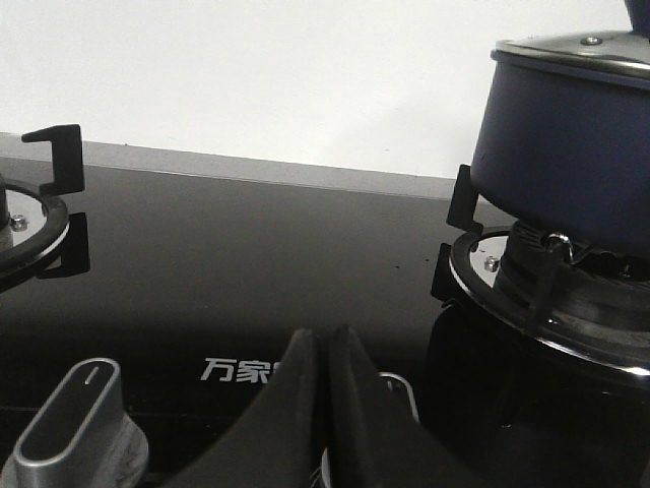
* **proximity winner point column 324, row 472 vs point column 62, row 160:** point column 324, row 472
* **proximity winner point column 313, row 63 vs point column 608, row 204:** point column 608, row 204
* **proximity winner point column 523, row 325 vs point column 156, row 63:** point column 523, row 325
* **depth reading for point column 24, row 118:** 21 inches
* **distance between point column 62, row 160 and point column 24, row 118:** 8 inches
